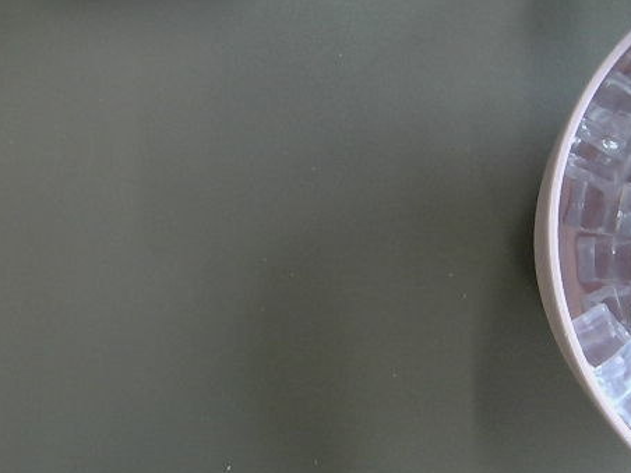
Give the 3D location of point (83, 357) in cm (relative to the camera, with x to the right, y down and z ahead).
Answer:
(-11.0, 5.8, 30.8)

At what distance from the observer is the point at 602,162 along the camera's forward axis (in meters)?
0.26

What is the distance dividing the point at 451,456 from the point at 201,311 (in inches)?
5.28

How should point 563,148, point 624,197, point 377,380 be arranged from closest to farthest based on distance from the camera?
point 563,148 < point 624,197 < point 377,380

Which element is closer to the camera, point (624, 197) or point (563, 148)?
point (563, 148)

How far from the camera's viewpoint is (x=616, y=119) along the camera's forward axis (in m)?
0.25

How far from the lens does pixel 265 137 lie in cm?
31.4

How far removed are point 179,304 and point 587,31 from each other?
0.24 metres

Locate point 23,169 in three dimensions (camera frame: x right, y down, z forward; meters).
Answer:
(-0.143, -0.033, 0.315)

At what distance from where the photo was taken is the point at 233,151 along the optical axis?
0.31m

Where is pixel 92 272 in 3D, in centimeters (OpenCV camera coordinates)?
(-10.7, 1.7, 31.1)

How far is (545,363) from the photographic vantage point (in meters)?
0.30

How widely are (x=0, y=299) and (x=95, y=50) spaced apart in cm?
13.0

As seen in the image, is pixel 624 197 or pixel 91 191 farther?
pixel 91 191

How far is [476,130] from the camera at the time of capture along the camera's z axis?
0.31 metres

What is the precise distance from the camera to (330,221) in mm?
311

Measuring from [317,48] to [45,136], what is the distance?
141 mm

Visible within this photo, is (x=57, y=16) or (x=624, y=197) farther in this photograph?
(x=57, y=16)

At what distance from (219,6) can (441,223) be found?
0.15m

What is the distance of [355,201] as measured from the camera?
12.24 inches

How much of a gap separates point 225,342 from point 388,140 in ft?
0.41

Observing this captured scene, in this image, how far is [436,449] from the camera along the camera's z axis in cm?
30.2

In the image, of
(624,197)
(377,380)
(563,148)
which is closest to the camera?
(563,148)
